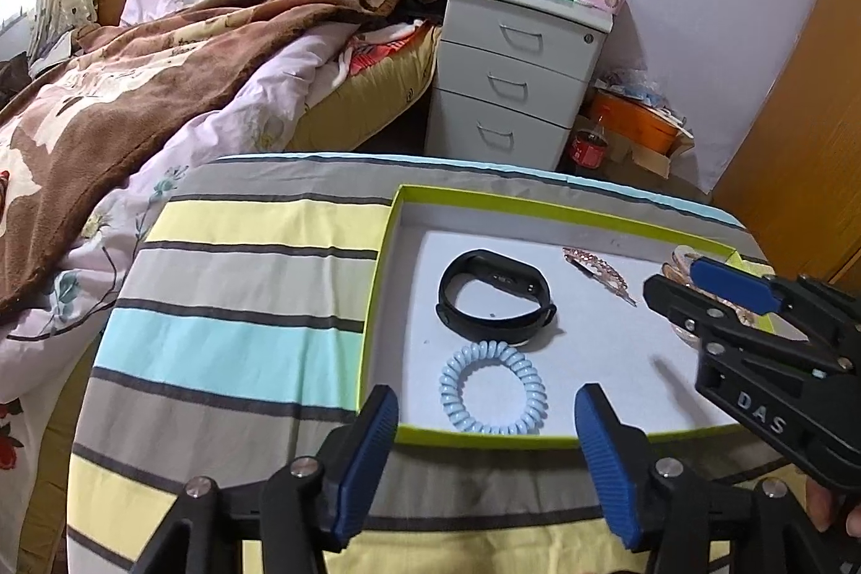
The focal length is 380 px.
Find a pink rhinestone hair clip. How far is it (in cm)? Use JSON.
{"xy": [599, 273], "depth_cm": 25.9}
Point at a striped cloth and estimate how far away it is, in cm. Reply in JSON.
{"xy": [243, 339], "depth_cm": 17.9}
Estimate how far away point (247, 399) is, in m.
0.16
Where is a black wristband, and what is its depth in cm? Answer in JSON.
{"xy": [497, 301], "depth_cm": 22.8}
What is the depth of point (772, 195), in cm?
82.3
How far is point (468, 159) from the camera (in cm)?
105.4
